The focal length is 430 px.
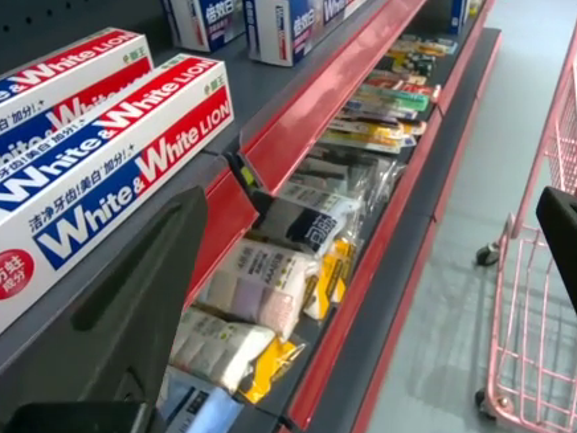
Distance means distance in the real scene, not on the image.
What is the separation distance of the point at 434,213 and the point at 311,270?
2.623 ft

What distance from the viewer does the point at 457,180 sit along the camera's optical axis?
1.59 m

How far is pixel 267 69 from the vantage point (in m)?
0.38

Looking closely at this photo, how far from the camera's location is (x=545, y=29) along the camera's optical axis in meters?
2.55

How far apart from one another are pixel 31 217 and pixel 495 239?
1.45m

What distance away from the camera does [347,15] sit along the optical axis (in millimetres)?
451

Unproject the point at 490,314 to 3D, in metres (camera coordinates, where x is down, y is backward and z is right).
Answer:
(0.286, -1.209, 0.589)

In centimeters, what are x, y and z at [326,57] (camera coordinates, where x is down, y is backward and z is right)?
(-14.2, -39.1, 3.5)

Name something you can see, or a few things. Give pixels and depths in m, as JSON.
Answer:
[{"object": "cart", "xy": [567, 146], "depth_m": 0.684}]

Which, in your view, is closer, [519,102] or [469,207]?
[469,207]

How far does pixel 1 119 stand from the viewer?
27.1cm

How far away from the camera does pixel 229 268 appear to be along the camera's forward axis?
2.243 feet

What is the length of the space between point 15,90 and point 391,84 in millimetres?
1038

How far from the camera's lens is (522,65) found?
2.23 metres

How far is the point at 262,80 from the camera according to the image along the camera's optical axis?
0.36 metres

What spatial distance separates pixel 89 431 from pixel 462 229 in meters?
1.51

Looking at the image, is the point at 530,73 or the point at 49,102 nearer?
the point at 49,102
